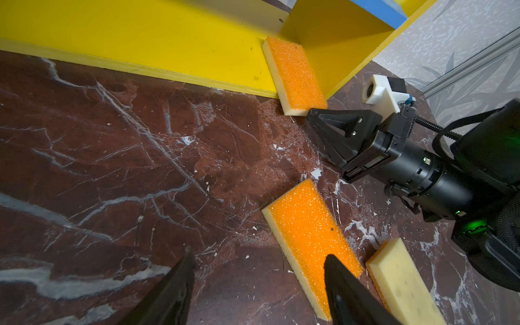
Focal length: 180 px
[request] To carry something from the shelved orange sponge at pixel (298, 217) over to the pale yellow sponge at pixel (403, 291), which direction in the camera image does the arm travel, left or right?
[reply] Right.
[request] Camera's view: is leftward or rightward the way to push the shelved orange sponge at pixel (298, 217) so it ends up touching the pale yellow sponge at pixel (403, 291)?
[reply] Rightward.
